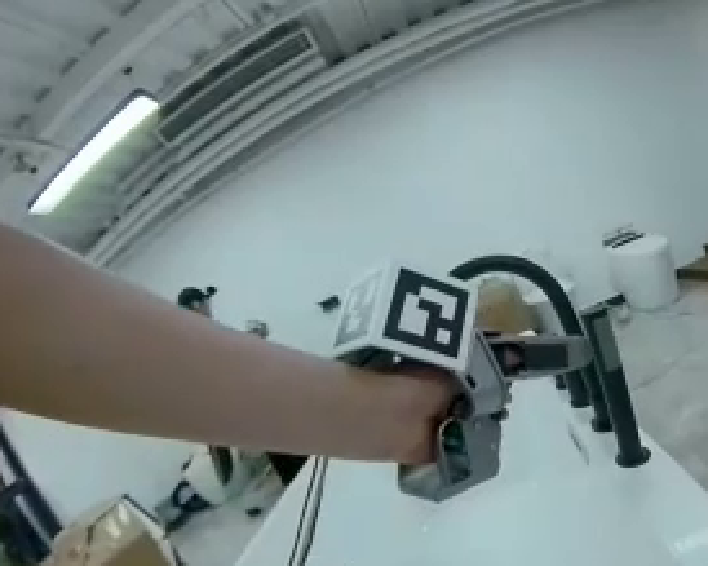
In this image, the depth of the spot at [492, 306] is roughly 238 centimetres.
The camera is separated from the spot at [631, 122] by 281 centimetres.
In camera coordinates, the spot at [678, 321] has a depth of 192 centimetres.
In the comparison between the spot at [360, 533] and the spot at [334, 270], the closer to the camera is the spot at [360, 533].
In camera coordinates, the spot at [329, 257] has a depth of 347 centimetres.
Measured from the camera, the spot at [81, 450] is 301 centimetres away.
